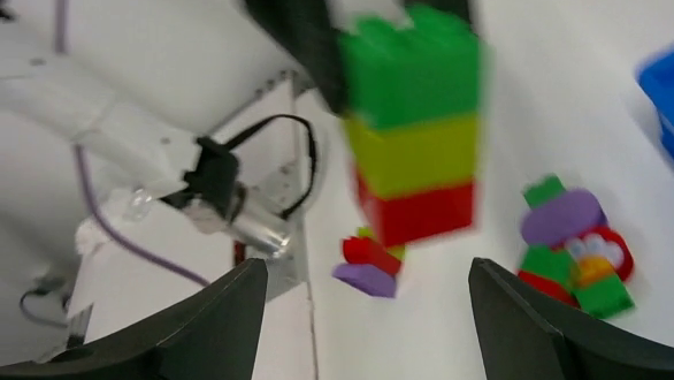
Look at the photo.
Input: I need to know whether the yellow-green lego brick at [426, 156] is less than 3 cm from the hand's fingertips. Reply YES or NO.
Output: NO
Input: Align with the red lego brick at [359, 250]: left or right?
Output: left
Input: tcp to the red lego brick at [359, 250] along the approach axis, how far
Output: 16.8 cm
